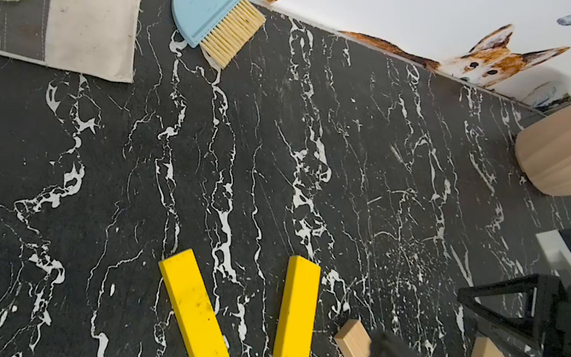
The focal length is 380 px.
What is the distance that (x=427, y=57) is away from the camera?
680 mm

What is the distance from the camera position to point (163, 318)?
31.2 cm

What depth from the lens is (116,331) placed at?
0.943ft

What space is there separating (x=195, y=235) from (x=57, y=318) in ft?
0.432

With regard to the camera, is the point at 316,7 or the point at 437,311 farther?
the point at 316,7

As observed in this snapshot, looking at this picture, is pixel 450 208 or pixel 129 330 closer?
pixel 129 330

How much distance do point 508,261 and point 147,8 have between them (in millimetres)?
569

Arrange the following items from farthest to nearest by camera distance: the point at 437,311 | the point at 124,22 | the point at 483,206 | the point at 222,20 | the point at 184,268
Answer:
the point at 483,206 > the point at 437,311 > the point at 222,20 > the point at 124,22 > the point at 184,268

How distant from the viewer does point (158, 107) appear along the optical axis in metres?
0.358

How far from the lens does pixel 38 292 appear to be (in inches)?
10.18

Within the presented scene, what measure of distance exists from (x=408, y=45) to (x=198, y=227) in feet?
1.523

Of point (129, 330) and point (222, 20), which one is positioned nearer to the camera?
point (129, 330)

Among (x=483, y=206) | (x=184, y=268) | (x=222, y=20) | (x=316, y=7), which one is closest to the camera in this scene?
(x=184, y=268)

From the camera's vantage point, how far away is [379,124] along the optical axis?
548mm

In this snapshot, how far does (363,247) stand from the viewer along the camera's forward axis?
0.469m

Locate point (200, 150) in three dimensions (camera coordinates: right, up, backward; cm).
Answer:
(-8.7, 2.7, -37.5)

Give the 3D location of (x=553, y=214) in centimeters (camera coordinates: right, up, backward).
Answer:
(40.0, -4.6, -72.9)

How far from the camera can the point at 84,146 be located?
30.4 centimetres

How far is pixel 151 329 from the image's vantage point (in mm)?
305

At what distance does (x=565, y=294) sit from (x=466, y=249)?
0.141 metres

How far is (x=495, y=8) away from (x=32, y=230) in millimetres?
639

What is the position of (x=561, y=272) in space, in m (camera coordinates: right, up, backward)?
(0.272, -0.087, -0.489)

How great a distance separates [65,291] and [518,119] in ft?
2.523
